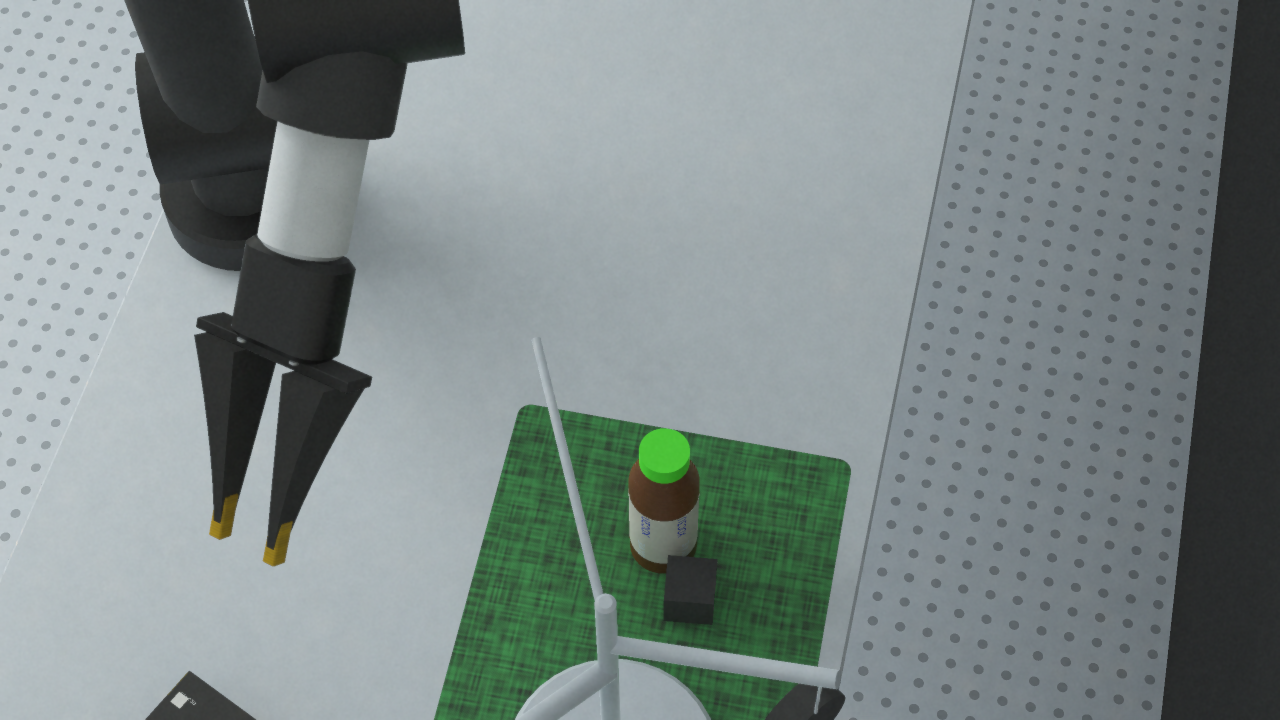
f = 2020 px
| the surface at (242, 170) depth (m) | 1.33 |
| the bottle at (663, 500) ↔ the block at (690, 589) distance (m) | 0.07 |
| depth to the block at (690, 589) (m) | 1.24 |
